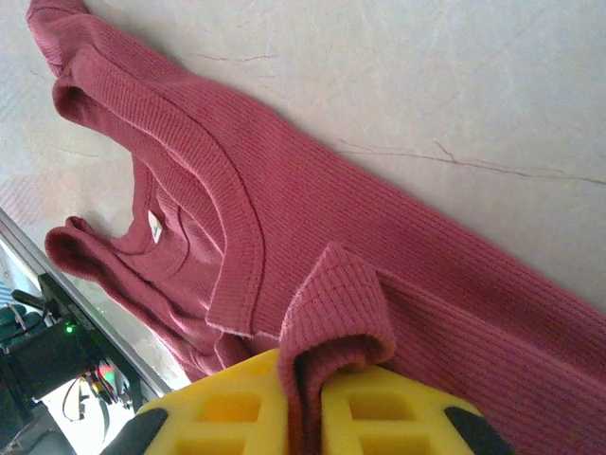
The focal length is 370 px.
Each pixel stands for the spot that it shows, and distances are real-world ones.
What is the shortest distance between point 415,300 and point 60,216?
1.131ft

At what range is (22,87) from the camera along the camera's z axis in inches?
11.40

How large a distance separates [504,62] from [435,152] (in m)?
0.027

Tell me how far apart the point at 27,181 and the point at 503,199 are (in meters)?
0.416

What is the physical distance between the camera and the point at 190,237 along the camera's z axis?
0.592 ft

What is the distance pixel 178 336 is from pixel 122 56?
0.163 meters

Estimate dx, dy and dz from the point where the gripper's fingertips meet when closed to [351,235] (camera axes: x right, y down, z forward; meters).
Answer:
(0.016, -0.033, 0.028)

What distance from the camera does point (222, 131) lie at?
140mm

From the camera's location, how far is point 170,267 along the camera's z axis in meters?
0.208

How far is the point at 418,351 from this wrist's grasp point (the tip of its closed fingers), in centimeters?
3.0

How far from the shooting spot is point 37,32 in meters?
0.193

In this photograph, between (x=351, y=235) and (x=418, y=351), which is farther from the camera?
(x=351, y=235)

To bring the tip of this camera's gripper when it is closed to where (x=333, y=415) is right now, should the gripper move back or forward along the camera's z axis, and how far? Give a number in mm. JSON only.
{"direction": "back", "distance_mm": 31}

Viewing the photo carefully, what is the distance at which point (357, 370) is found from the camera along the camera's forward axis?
0.252 ft

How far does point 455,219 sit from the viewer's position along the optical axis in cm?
10.8

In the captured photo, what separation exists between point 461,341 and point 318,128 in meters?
0.079

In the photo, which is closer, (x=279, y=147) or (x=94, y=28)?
(x=279, y=147)

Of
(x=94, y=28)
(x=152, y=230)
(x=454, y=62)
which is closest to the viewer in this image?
(x=454, y=62)

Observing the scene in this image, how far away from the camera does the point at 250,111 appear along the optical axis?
0.136m

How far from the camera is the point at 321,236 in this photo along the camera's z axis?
12.5 centimetres

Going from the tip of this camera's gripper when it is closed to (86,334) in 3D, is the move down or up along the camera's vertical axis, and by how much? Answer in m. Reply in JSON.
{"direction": "down", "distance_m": 0.074}

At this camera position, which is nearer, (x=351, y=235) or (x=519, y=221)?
(x=519, y=221)

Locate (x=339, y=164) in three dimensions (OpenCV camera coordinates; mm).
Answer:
(13, -21, 122)

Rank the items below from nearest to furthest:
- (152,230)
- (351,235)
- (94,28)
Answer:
(351,235), (94,28), (152,230)

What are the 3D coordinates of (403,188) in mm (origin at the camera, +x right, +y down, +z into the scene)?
(33, -13, 115)

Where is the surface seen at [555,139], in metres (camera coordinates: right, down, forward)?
(0.060, -0.021, 0.087)

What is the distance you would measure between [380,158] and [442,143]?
20mm
